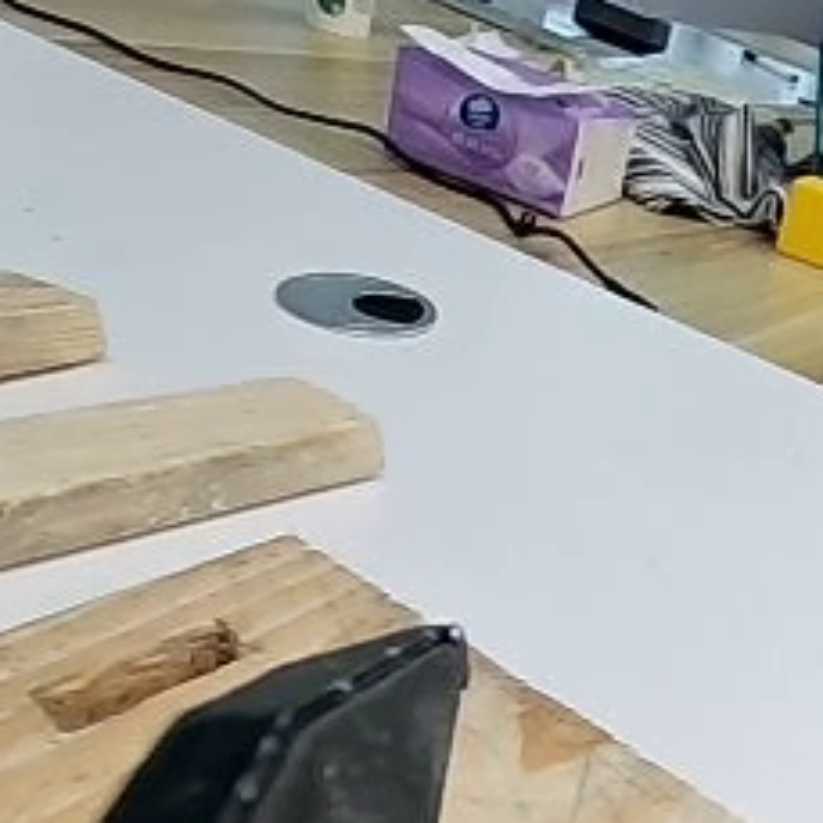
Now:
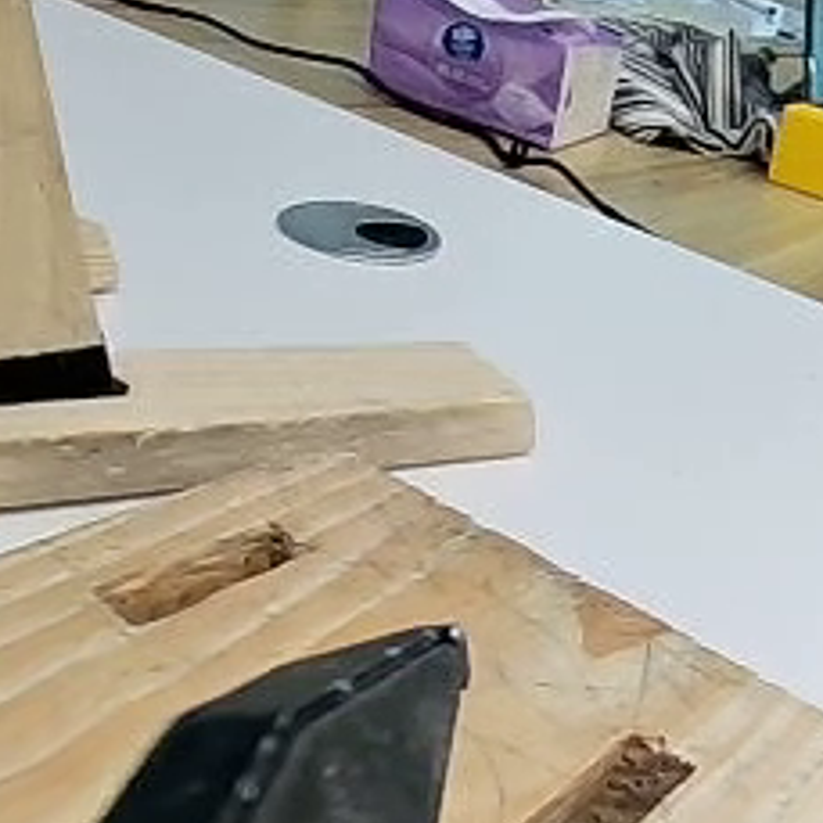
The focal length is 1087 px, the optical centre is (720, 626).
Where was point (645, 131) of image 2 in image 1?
[657, 200]
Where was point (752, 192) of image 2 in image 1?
[760, 262]
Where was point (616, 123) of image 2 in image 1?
[629, 192]
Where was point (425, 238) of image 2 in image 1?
[422, 312]
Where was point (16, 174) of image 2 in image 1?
moved
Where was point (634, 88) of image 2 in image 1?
[647, 158]
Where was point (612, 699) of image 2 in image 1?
[543, 816]
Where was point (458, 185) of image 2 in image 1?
[459, 256]
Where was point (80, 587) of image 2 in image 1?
[17, 689]
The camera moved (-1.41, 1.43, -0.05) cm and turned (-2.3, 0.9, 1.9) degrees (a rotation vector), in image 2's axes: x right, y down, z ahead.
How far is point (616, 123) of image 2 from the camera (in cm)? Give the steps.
Match in image 1: (629, 192)
Lens distortion: small
Without the rotation = (629, 192) rotated by (2.3, -0.9, -1.9) degrees = (595, 143)
Disparity in x = 595 - 616 = -21 px
Pixels from centre = 595 - 720 = -125 px
Depth = (focal length * move right - pixels from centre * move ahead) / disparity = (1087 * (-1.41) - (-125) * (-0.05)) / (-21) = (-1532.67 - 6.25) / (-21) = -1538.92 / (-21) = 73.3 cm
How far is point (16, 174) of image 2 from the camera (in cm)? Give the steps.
Match in image 1: it moved, so can't triangulate
Estimated depth ~ 22.0 cm
